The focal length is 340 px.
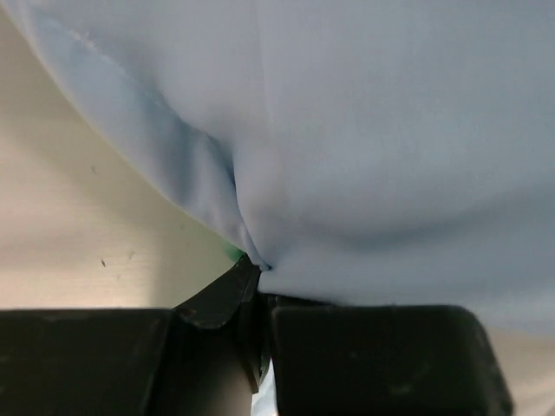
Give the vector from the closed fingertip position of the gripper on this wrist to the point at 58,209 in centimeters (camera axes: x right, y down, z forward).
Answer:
(-9.3, -1.8, 0.1)

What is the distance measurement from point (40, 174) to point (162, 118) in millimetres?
61

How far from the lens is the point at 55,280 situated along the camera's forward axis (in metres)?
0.155

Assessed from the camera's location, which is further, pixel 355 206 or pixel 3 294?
pixel 3 294

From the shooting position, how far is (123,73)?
132 millimetres

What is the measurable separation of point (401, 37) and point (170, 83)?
0.084m

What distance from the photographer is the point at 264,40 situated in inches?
4.50

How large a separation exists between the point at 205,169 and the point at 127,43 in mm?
56

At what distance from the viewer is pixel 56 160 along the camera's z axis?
0.146 m

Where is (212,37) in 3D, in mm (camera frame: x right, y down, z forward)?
(-24, -63, 122)

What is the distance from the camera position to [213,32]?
12.2cm

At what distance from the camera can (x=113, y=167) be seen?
0.521ft

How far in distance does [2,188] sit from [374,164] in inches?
5.80

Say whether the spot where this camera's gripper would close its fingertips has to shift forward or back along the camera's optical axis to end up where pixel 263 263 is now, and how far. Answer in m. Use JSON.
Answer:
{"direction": "back", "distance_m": 0.036}

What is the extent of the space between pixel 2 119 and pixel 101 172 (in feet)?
0.133

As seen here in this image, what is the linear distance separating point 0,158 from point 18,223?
2.8cm

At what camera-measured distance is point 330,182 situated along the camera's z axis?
10.4 centimetres

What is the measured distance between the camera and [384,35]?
104 millimetres

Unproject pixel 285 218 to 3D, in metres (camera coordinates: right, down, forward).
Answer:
(0.002, 0.002, 0.109)

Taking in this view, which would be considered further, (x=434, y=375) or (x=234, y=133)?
(x=234, y=133)

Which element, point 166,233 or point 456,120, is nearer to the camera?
point 456,120

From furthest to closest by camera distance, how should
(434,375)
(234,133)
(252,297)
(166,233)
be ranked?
(166,233), (234,133), (252,297), (434,375)

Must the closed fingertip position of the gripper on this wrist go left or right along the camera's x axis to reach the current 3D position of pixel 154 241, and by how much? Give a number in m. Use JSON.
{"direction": "left", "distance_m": 0.059}

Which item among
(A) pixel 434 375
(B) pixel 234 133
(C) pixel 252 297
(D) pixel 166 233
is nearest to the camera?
(A) pixel 434 375

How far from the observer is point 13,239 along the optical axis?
14.3 cm

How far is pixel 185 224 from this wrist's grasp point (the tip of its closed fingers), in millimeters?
57

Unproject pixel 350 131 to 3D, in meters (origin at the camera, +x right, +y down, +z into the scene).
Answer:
(0.022, -0.025, 0.105)
